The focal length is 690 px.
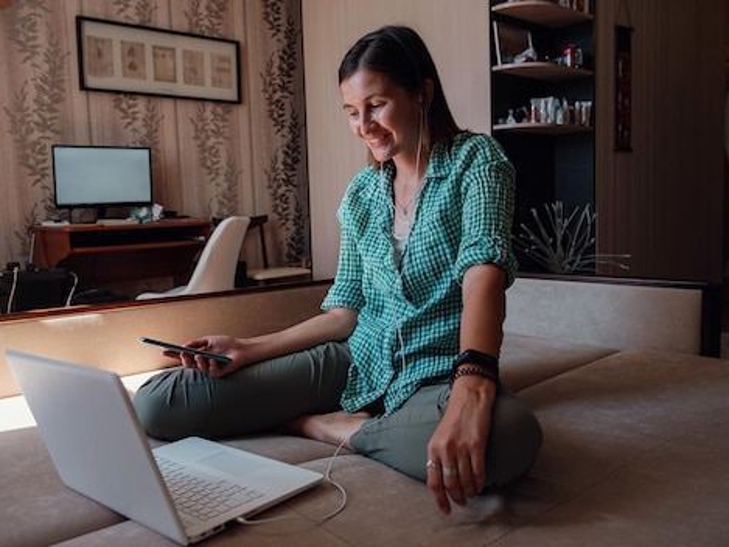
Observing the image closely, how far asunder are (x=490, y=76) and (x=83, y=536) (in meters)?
3.10

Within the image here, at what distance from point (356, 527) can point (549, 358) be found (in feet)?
3.57

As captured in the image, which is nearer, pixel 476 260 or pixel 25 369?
pixel 25 369

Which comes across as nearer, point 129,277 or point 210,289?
point 210,289

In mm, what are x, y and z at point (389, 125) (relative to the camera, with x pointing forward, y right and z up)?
(1262, 45, 271)

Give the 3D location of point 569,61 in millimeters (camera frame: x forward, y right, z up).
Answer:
(3535, 1035, 1073)

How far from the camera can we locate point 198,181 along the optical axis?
467cm

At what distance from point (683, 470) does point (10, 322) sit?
142cm

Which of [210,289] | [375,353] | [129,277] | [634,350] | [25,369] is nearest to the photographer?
[25,369]

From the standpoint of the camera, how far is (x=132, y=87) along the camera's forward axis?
4290 mm

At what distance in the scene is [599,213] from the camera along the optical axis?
375 centimetres

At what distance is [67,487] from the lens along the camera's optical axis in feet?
3.50

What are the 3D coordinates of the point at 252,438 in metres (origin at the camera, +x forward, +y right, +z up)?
(1.32, -0.21, -0.32)

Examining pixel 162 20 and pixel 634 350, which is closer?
pixel 634 350

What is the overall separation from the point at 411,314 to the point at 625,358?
83 centimetres

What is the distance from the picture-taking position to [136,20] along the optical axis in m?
4.30

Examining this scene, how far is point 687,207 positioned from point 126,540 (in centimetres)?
448

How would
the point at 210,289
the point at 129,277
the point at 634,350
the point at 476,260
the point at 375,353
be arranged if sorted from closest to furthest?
1. the point at 476,260
2. the point at 375,353
3. the point at 634,350
4. the point at 210,289
5. the point at 129,277

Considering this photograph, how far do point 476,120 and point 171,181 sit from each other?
207 cm

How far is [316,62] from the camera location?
14.9 feet

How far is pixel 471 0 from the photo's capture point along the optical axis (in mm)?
3540

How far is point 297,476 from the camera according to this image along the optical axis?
1.04 m

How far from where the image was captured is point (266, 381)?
1.33 m
